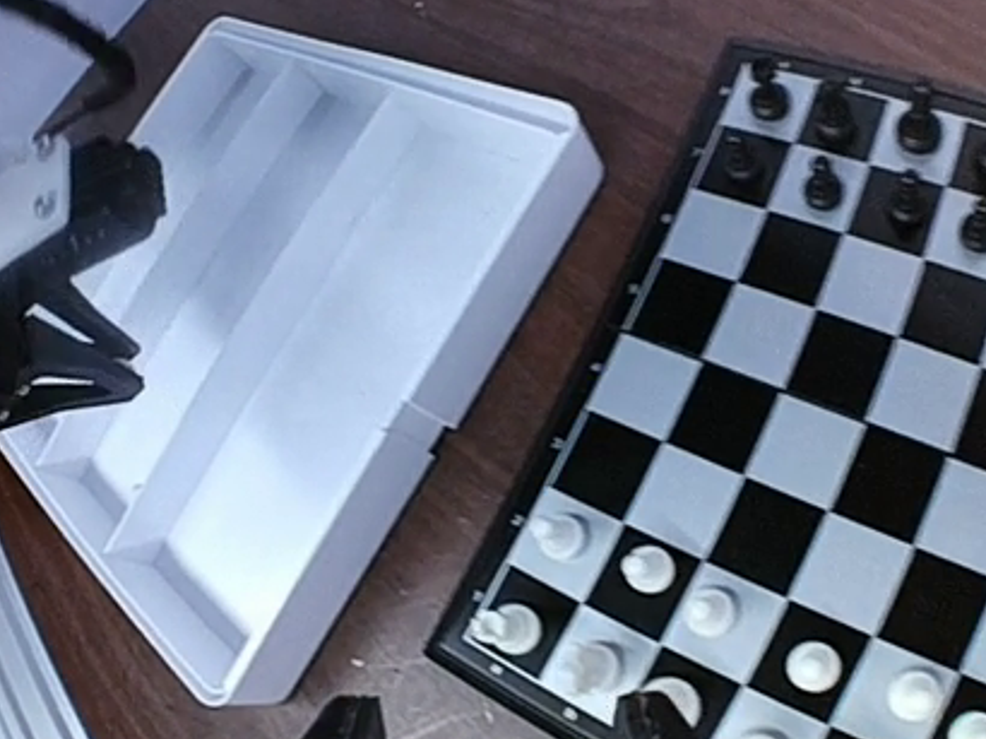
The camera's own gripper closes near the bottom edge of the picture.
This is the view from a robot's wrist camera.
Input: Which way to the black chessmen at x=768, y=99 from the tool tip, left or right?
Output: Right
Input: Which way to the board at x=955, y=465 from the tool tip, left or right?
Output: Right
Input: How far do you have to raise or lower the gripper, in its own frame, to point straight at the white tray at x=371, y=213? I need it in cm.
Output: 3.3 centimeters down
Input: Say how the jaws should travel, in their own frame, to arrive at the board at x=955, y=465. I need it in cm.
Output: 15.2 centimeters right; 5.6 centimeters down; 12.8 centimeters forward
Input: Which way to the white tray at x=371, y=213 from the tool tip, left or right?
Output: Left
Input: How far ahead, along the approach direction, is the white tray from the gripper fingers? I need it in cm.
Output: 31.4 centimeters
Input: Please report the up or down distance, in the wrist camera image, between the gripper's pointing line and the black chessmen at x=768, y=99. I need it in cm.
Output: 3.6 centimeters up
